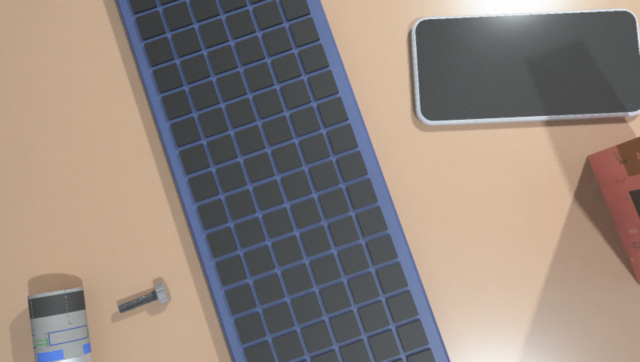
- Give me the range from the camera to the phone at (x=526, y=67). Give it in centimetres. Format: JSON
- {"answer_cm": 43.6}
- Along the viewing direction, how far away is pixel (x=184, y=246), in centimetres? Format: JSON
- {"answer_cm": 43.2}
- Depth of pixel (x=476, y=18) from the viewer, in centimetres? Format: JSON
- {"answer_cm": 44.0}
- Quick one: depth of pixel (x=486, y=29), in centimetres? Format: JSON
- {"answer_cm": 43.9}
